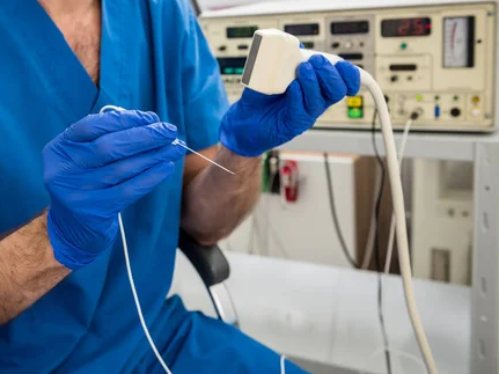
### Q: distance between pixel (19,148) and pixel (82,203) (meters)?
0.22 m.

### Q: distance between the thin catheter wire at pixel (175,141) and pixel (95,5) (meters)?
0.39 m.

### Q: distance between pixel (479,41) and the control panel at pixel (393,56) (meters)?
0.14 m.

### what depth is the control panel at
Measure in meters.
1.51 m.

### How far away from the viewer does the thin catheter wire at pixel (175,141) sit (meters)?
1.02 m.

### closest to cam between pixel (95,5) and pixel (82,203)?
Pixel (82,203).

